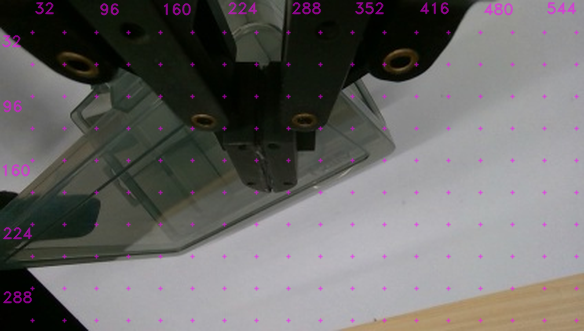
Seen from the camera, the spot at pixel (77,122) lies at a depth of 0.228 m.
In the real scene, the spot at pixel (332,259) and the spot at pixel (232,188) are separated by 0.114 m, point to point.
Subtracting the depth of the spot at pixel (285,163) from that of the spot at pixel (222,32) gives -0.021 m.
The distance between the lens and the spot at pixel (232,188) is 0.246 m.
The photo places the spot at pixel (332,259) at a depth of 0.275 m.
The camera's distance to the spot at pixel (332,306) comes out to 0.298 m.
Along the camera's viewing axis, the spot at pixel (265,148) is 0.088 m out.
